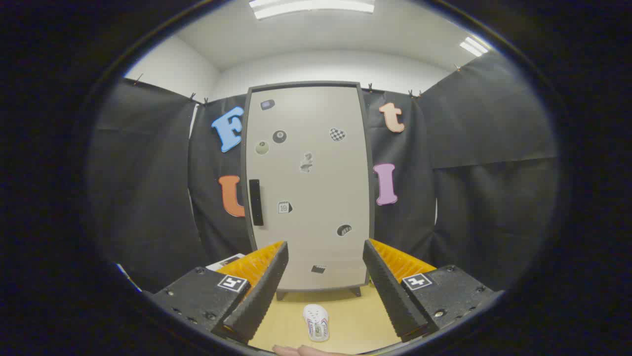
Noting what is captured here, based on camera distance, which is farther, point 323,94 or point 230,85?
point 230,85

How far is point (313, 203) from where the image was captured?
0.341 m

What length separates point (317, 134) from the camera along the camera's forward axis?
339 millimetres

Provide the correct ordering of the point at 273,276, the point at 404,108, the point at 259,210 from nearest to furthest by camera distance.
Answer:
the point at 273,276 < the point at 259,210 < the point at 404,108

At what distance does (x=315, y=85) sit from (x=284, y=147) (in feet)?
0.662

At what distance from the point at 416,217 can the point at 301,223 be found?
0.722m

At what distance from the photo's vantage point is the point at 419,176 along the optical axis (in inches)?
30.28

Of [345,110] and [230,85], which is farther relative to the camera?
[230,85]

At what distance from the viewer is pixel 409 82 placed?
897 millimetres

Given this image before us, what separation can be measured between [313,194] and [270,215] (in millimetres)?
108

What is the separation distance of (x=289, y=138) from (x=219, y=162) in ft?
2.052

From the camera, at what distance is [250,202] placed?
1.070 feet

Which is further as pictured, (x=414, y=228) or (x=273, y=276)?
(x=414, y=228)

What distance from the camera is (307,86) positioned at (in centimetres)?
33.3

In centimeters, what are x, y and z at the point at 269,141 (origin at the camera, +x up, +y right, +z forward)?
(10.7, -11.2, 33.1)

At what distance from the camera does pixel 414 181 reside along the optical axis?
77.0cm

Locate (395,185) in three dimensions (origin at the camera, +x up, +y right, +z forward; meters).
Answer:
(-0.007, 0.384, 0.770)

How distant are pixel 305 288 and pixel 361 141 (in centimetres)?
44.2

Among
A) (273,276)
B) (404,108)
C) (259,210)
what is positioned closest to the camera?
(273,276)

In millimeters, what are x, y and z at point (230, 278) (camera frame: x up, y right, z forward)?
(-62, -52, 67)

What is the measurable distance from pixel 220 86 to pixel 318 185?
1.355 m

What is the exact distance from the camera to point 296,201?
338 mm

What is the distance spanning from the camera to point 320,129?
33.9 cm
